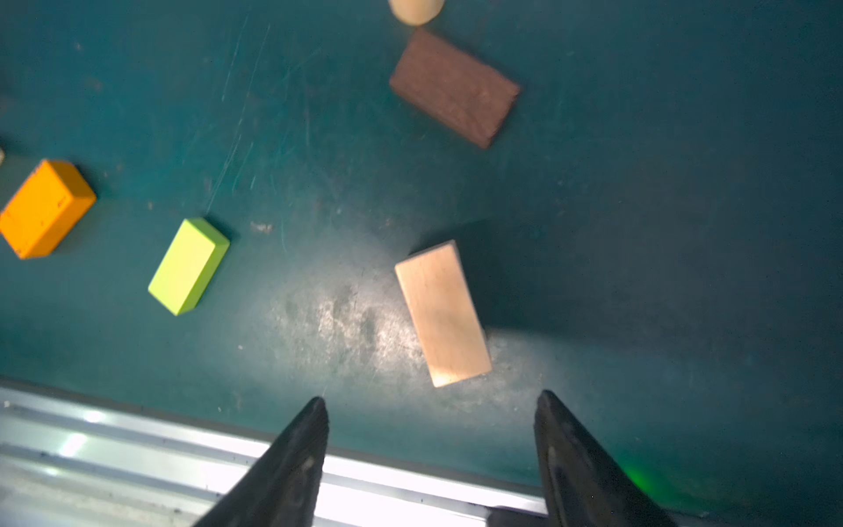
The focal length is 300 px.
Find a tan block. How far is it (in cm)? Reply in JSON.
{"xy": [443, 314], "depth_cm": 14.1}
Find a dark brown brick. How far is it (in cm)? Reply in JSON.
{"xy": [453, 86], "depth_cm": 14.6}
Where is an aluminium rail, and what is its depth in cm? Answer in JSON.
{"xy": [137, 433], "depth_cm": 20.8}
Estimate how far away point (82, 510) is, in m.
0.216
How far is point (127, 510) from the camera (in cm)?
21.2
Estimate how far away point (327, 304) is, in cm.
18.0
